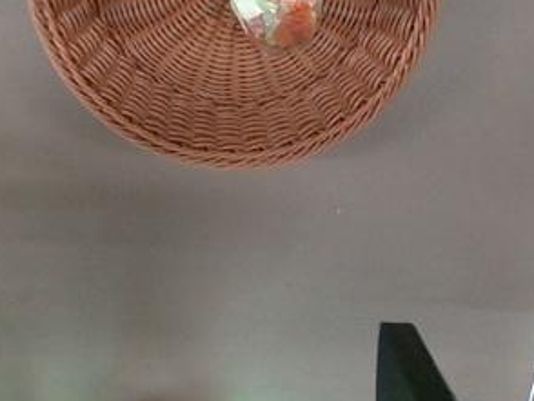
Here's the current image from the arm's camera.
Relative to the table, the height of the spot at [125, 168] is 0.000 m.
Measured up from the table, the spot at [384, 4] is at 0.025 m.
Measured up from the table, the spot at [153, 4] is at 0.017 m.
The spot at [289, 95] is 0.018 m above the table.
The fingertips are 0.415 m off the table.
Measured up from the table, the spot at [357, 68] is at 0.029 m.
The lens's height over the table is 0.548 m.
